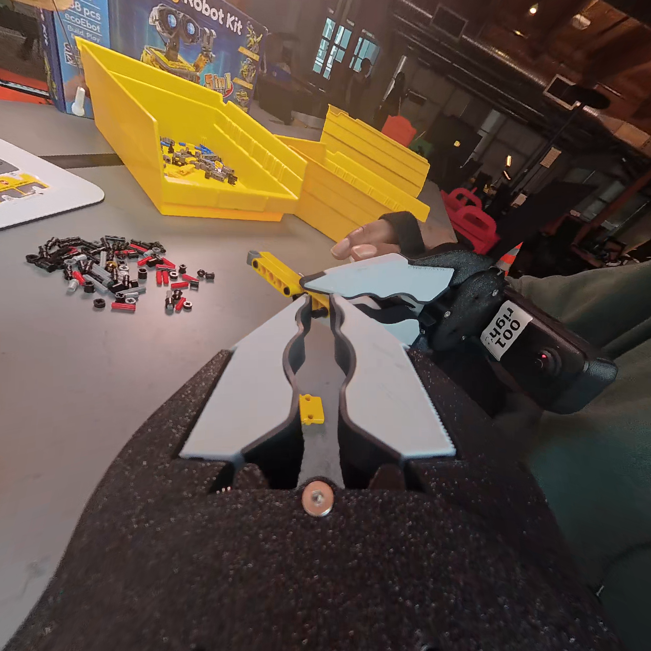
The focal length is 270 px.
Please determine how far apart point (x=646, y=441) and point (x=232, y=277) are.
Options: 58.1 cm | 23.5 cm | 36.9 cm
36.9 cm
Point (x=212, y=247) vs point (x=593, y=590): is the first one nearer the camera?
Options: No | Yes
No
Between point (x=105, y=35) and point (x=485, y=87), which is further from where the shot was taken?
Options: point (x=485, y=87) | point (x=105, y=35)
point (x=485, y=87)
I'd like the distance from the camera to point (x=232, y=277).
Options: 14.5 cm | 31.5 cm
31.5 cm
